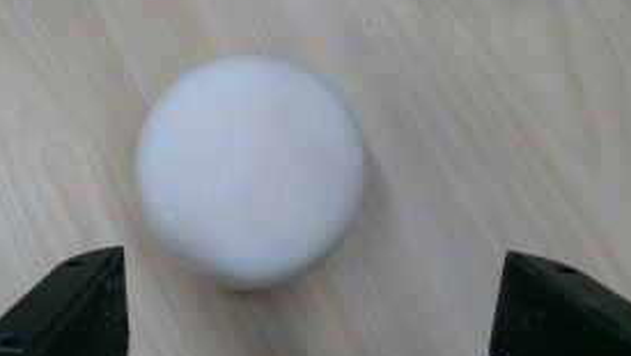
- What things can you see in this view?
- A white puck-like object, a wood-grain surface, two black gripper fingers
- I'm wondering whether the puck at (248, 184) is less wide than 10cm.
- yes
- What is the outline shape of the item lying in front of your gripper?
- Round, like a circle
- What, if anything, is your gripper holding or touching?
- Nothing
